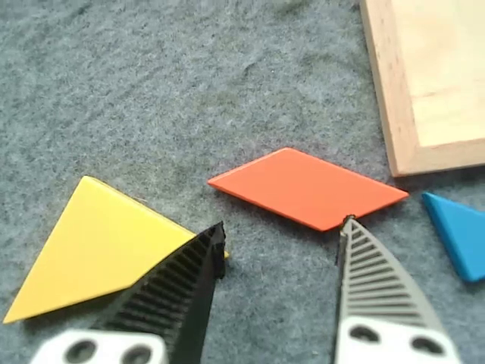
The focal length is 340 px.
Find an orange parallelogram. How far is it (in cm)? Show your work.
Pixel: (308, 186)
Endpoints: (295, 220), (319, 158)
Size in the image = sqrt((319 - 295)^2 + (220 - 158)^2) = 66 px
Physical size ≈ 2.5 cm
Depth = focal length * physical size / size in the image = 340 * 2.5 / 66 = 12.9 cm
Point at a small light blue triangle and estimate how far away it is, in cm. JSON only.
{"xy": [458, 230], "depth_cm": 11.9}
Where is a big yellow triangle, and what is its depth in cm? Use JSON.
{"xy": [98, 251], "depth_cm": 13.3}
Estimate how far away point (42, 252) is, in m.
0.136
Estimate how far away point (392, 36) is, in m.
0.130
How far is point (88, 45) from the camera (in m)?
0.155
